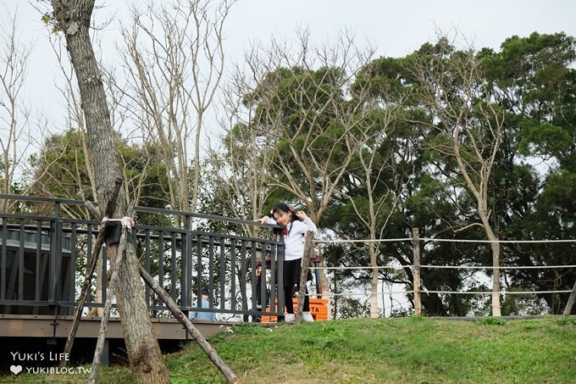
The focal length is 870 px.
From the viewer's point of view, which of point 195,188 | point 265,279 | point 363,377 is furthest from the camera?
point 195,188

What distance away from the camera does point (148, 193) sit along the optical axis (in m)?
32.9

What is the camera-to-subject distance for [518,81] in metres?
31.3

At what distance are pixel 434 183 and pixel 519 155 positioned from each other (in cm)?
308

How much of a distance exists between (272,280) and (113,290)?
319 cm

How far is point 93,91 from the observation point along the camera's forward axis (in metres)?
9.85

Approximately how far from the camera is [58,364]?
10.2 metres

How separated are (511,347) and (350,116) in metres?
19.9

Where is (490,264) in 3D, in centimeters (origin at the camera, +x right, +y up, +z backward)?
(709, -253, -3062)

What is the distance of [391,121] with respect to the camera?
102 ft

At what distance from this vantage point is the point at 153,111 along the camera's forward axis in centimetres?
2539

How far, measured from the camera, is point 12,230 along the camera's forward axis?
1135 cm

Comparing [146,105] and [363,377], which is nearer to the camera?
[363,377]

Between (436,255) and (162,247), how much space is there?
73.3 ft

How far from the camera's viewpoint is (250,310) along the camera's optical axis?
38.0ft

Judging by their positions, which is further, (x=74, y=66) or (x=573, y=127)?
(x=573, y=127)

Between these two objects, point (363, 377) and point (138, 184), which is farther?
point (138, 184)

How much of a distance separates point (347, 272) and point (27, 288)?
2255 centimetres

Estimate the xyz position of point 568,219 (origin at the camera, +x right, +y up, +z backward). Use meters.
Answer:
(9.33, -0.93, -28.98)

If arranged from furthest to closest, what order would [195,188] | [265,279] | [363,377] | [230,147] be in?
[230,147], [195,188], [265,279], [363,377]

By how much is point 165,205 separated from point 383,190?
8383 mm

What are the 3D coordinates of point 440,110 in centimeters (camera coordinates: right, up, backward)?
(533, 283, -3042)

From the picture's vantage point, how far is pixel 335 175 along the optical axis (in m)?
31.8
